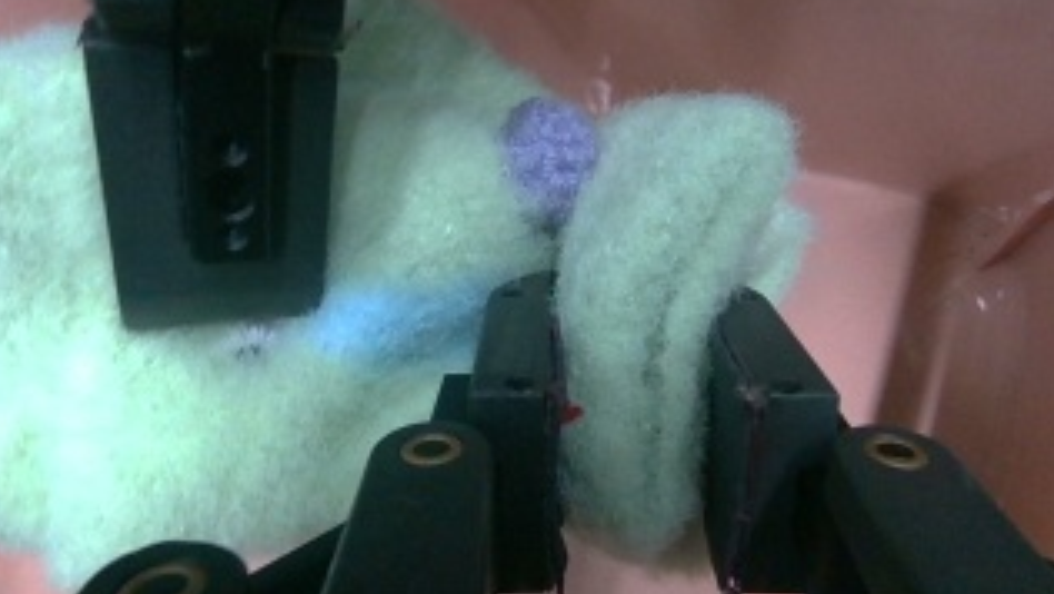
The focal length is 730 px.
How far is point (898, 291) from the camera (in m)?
0.159
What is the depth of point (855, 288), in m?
0.161
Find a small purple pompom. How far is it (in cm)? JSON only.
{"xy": [552, 131], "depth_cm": 10.1}
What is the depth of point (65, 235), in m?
0.079
